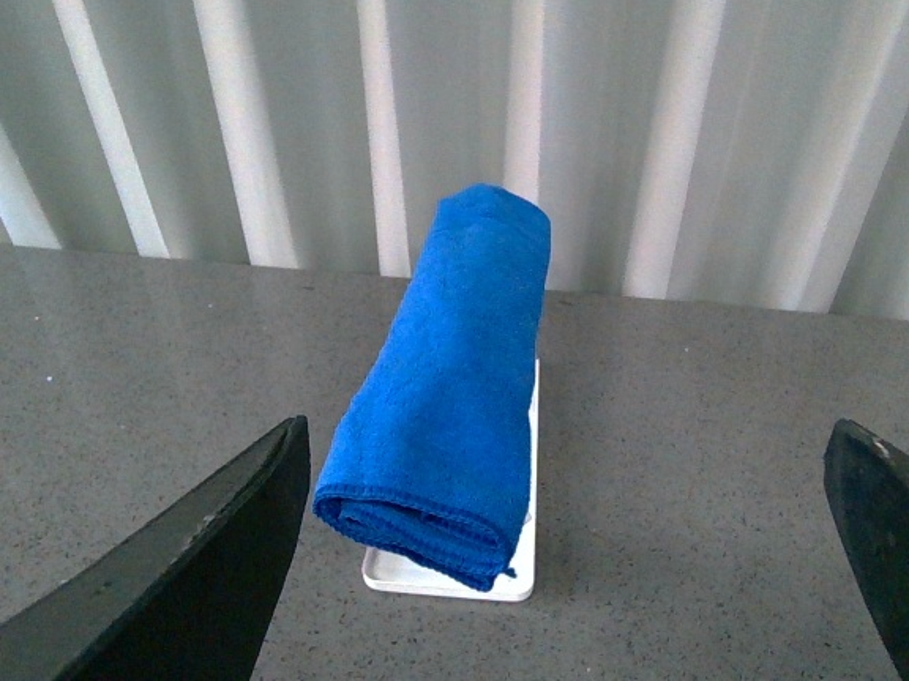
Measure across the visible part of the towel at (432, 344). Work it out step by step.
True span ≈ 25.8 cm
Edges: (421, 595), (439, 203)
Span in pixels = √((439 − 421)² + (595 − 203)²) = 392 px
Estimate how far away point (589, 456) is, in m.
0.492
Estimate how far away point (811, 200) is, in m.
0.639
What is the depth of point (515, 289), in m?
0.385
